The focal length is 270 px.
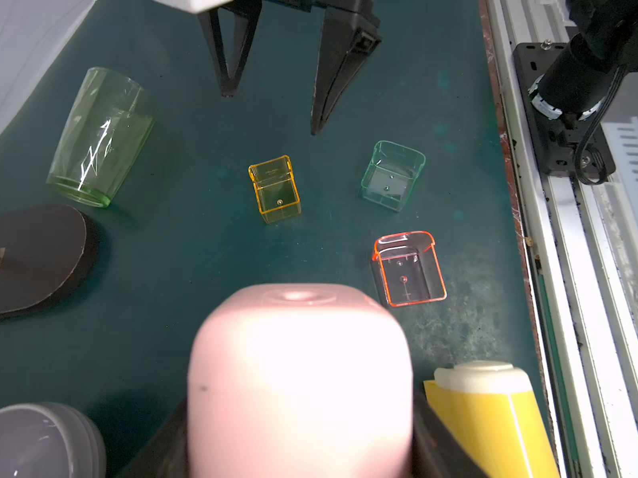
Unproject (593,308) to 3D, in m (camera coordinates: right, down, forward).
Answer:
(0.249, 0.059, 0.259)

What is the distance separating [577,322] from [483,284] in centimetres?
8.2

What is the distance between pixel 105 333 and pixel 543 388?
411mm

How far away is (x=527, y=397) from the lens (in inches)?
6.55

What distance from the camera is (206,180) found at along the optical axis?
33.2 cm

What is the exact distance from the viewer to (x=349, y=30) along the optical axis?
15.7 cm

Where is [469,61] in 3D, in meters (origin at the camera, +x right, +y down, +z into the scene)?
(0.209, -0.232, 0.378)

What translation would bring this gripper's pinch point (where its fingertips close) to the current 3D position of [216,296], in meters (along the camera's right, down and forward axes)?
(-0.103, 0.009, 0.182)

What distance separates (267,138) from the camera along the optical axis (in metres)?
0.35

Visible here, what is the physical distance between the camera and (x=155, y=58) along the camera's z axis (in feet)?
1.40

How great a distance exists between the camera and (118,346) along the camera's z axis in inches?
10.43

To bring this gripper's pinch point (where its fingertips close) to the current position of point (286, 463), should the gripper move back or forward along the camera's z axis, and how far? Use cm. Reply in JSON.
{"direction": "back", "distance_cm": 3.3}

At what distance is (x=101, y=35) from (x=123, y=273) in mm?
454

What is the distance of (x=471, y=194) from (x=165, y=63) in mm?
488

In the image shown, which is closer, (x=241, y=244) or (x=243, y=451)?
(x=243, y=451)

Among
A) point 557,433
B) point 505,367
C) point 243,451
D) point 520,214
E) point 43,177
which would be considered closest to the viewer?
point 243,451

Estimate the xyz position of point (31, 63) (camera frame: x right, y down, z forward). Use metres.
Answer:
(-0.486, -0.278, 0.419)

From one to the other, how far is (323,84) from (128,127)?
0.914 feet

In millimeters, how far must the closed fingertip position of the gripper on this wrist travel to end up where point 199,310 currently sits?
215

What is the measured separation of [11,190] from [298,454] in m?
0.51

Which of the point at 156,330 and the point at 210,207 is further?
the point at 210,207

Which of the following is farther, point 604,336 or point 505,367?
point 604,336

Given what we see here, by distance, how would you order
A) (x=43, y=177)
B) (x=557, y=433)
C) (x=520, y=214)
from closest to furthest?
(x=557, y=433) → (x=520, y=214) → (x=43, y=177)

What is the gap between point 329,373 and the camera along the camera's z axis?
2.61 inches

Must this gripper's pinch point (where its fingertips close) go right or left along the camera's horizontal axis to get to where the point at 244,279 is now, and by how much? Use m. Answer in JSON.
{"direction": "left", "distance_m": 0.076}

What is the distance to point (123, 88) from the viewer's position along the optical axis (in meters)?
0.31

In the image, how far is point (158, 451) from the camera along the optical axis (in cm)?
7.0
